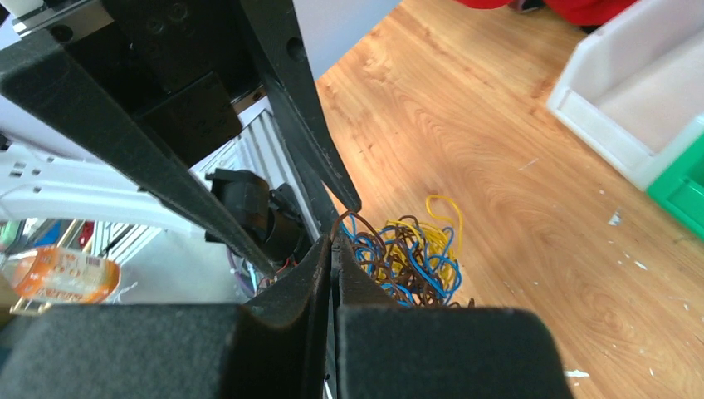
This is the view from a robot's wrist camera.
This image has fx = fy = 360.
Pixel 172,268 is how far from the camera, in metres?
The camera sees pixel 172,268 at a depth of 0.649 m.
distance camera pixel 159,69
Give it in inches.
The distance between the lens and pixel 159,69 is 5.3 in.
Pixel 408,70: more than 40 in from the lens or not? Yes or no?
no
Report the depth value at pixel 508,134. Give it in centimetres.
Pixel 508,134 appears at a camera distance of 39.8 cm.
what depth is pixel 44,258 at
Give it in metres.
The z-distance from the camera to pixel 44,258 is 0.627 m.
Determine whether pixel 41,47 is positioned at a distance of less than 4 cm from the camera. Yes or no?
no
